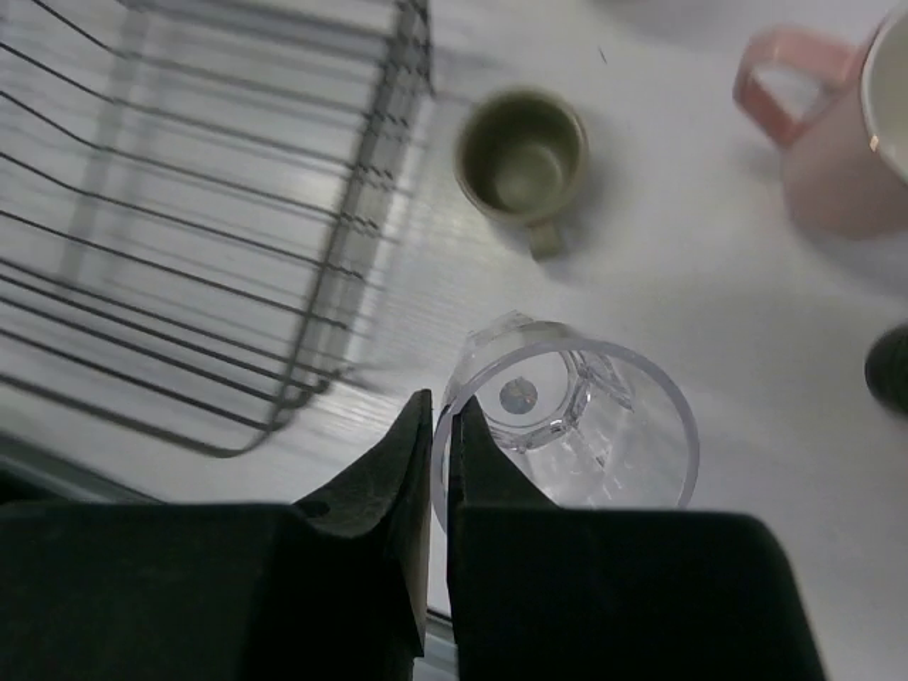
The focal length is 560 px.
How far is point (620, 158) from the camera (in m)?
0.30
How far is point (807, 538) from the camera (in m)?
0.29
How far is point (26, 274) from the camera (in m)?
0.37
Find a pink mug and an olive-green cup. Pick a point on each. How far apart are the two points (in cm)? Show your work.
Pink mug: pixel (846, 149), depth ≈ 21.5 cm
Olive-green cup: pixel (521, 152), depth ≈ 30.6 cm
Difference in the image plane ≈ 12.1 cm
Depth difference = 30.6 - 21.5 = 9.1 cm
Distance = √(difference in the image plane² + depth difference²) = √(12.1² + 9.1²) = 15.1 cm
